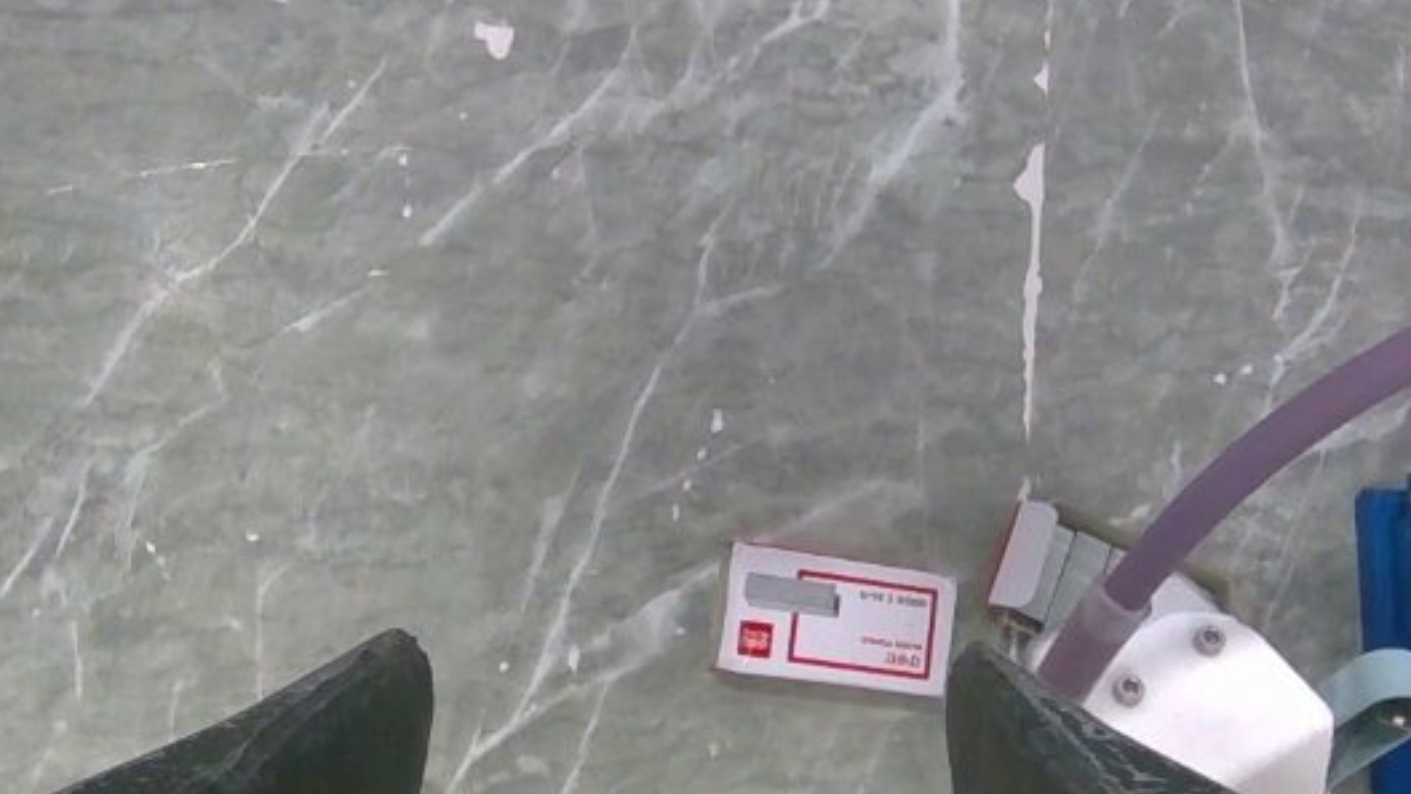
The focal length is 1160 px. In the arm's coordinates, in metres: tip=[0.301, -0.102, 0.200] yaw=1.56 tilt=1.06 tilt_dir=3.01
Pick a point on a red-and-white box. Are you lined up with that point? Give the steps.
Red-and-white box: pixel (832, 621)
Spot straight below the gripper: (572, 686)
Offset right in the image ~ 0.074 m
Offset up in the image ~ 0.020 m
Image right, in the arm's axes = (cos(yaw), sin(yaw)) = (cos(1.56), sin(1.56)) = (0.011, 1.000)
Image up, in the arm's axes = (-sin(yaw), cos(yaw)) = (-1.000, 0.011)
Move = offset right * image right + offset up * image up = 0.074 * (0.011, 1.000) + 0.020 * (-1.000, 0.011) = (-0.019, 0.074) m
New position = tip + move = (0.301, -0.102) + (-0.019, 0.074) = (0.282, -0.028) m
Length of the move = sqrt((-0.019)**2 + 0.074**2) = 0.076 m
Lined up (within 0.02 m)? 0.076 >= 0.02, so no
